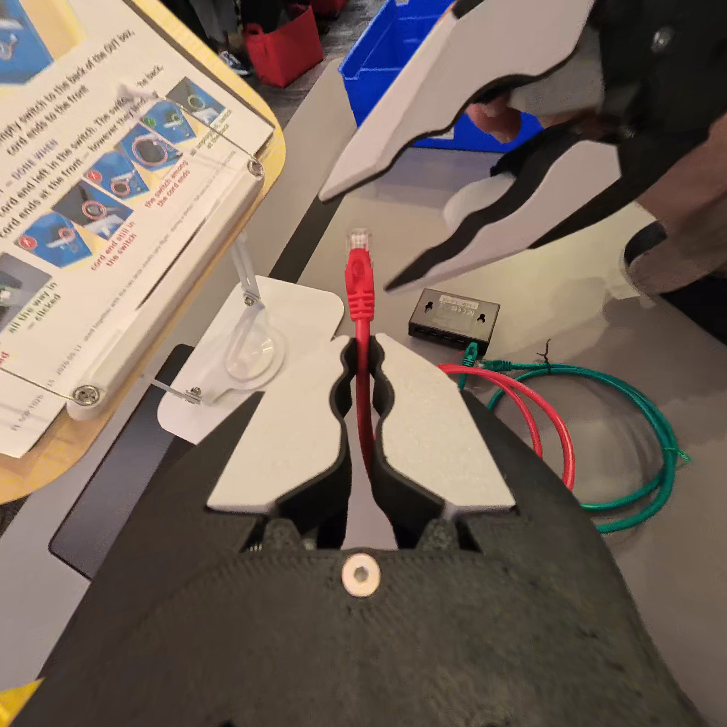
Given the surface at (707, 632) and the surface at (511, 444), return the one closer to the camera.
the surface at (511, 444)
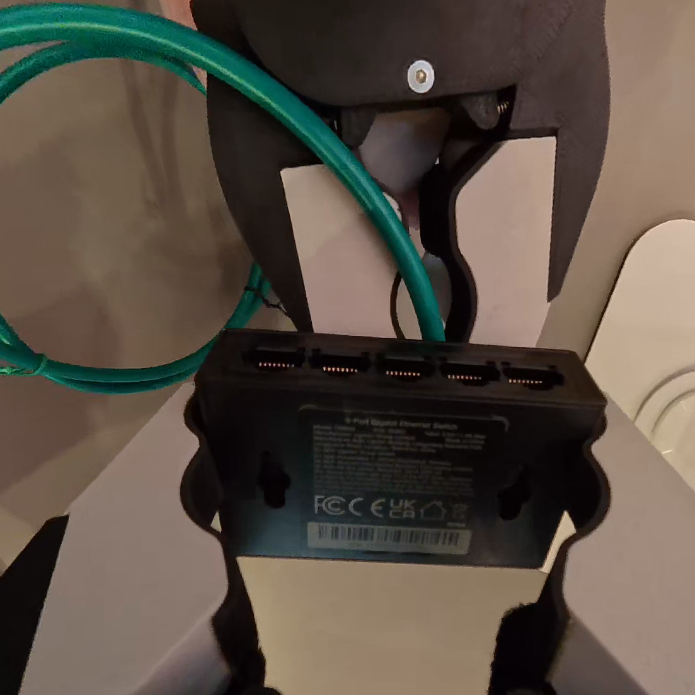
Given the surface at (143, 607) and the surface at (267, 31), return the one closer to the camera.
the surface at (143, 607)
